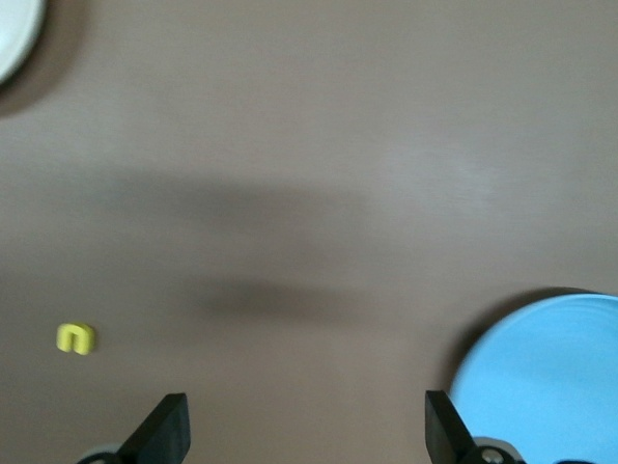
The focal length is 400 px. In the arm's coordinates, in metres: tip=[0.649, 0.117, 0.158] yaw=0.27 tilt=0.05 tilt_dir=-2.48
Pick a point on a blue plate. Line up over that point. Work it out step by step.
Blue plate: pixel (565, 385)
Where the gripper would land: (328, 297)
Error right in the picture ≈ 0.194 m
Error up in the picture ≈ -0.075 m
Picture right, in the arm's axes = (cos(yaw), sin(yaw)) = (cos(0.27), sin(0.27)) = (0.964, 0.267)
Picture up, in the arm's axes = (-sin(yaw), cos(yaw)) = (-0.267, 0.964)
Move = error right · picture right + error up · picture up = 0.194 · (0.964, 0.267) + (-0.075) · (-0.267, 0.964) = (0.207, -0.021) m
Goal = tip + move = (0.649, 0.117) + (0.207, -0.021) = (0.856, 0.096) m
Length of the move = √(0.207² + (-0.021)²) = 0.208 m
Already lined up (within 0.02 m)? 0.208 ≥ 0.02, so no
